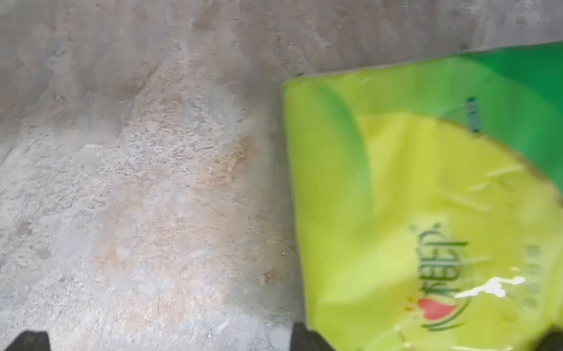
Compared with the spot at pixel x=427, y=55, is the spot at pixel x=494, y=106 closer to the camera? Answer yes or no.
yes
Measure the straight-line distance from the spot at pixel x=494, y=106 to the spot at pixel x=427, y=55. (Unit: centimeters)
Just about 8.2 cm.
i need the depth for the spot at pixel x=83, y=129
(Unit: centimeters)
Somewhere near 14.5 cm.
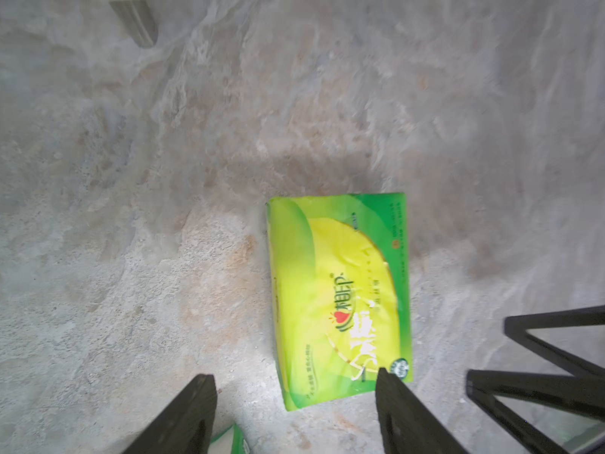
Compared with the spot at pixel x=403, y=65, is the spot at pixel x=167, y=373 closer to the camera? Answer yes or no.
yes
Measure the straight-line distance from the spot at pixel x=241, y=331 to the spot at pixel x=351, y=292. (Unit: centimeters)
Just about 10.5 cm.
i need the depth for the spot at pixel x=241, y=331
(Unit: centimeters)
Somewhere near 21.5 cm.
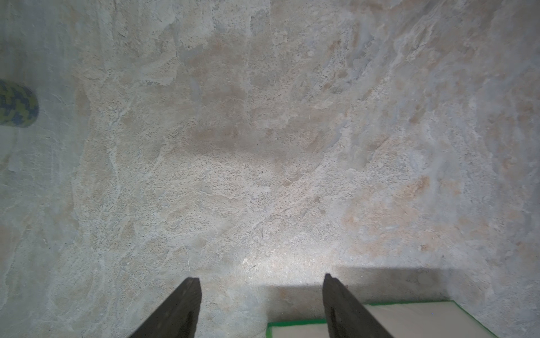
Measure the straight-line distance from the spot at pixel x=432, y=182 to the spot at pixel x=477, y=197. (Unit: centimeters)
Just about 4.6 cm.
i need the depth for the spot at pixel x=477, y=197
(Unit: centimeters)
Somewhere near 18.2 cm.
